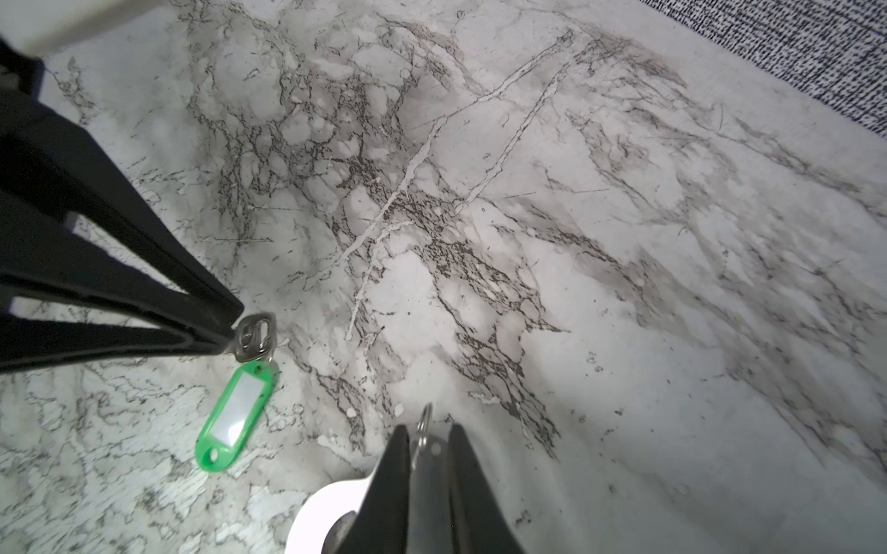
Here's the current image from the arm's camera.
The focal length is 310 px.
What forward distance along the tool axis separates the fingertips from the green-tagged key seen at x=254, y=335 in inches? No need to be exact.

3 inches

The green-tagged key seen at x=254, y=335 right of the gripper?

no

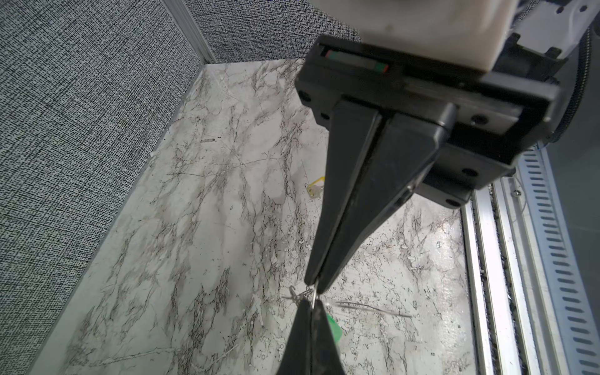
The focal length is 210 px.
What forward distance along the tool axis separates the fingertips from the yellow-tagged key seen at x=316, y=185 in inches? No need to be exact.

13 inches

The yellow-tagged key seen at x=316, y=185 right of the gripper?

yes

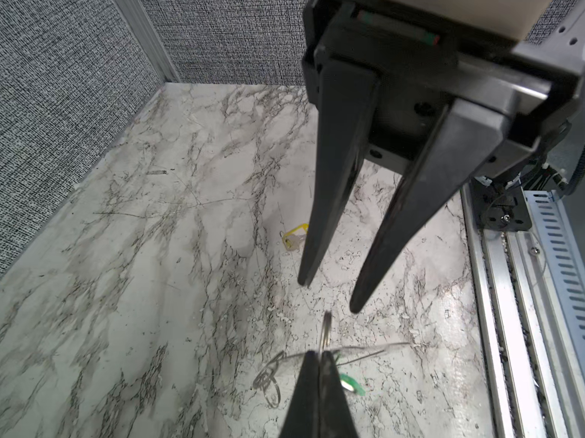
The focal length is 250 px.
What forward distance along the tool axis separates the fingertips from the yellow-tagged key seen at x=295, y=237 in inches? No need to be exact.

11 inches

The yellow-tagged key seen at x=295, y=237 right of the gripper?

no

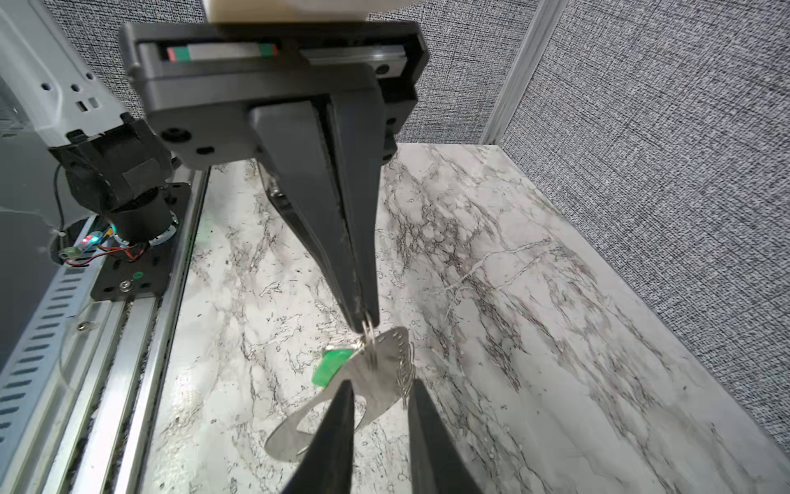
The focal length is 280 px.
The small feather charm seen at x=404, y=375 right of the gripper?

yes

